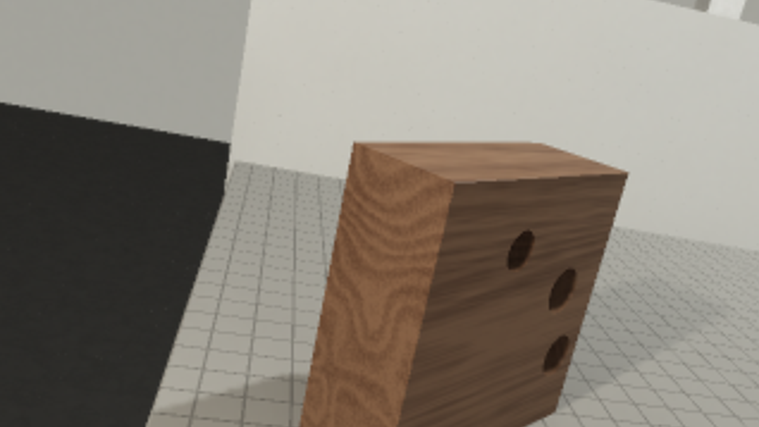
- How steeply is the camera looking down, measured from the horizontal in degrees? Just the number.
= 16
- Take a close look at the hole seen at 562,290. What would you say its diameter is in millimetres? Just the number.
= 35
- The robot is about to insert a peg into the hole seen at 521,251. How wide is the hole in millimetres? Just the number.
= 29
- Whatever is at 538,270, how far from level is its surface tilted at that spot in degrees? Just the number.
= 89
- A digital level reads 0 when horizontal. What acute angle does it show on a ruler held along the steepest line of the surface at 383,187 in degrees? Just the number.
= 90
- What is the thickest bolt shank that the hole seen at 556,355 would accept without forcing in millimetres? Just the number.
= 34
